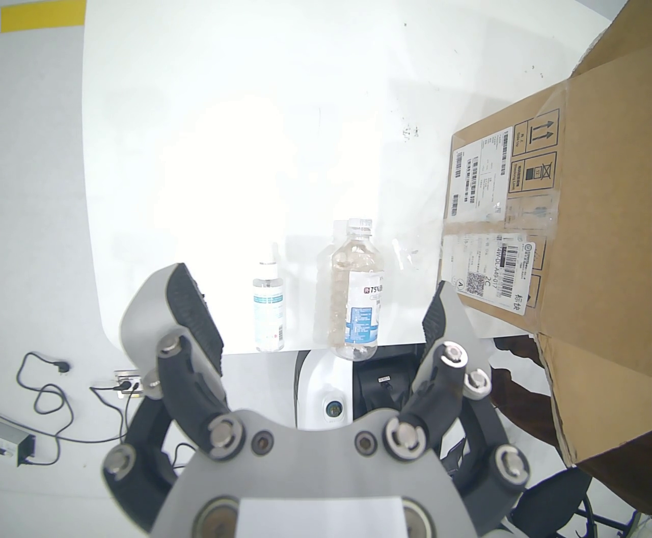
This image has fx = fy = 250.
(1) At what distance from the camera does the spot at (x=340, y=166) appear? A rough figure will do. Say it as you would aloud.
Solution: thirty-two centimetres
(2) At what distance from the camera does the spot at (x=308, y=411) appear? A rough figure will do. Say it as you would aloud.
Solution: seventy centimetres
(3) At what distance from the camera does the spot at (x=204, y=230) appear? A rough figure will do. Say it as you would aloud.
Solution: thirty-one centimetres
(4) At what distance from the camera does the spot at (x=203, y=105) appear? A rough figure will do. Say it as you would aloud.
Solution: twenty-eight centimetres
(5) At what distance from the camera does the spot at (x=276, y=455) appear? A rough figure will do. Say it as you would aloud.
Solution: six centimetres
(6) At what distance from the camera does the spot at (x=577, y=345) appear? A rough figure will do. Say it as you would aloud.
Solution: nineteen centimetres
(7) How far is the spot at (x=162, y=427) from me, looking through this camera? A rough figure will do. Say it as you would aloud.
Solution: eight centimetres
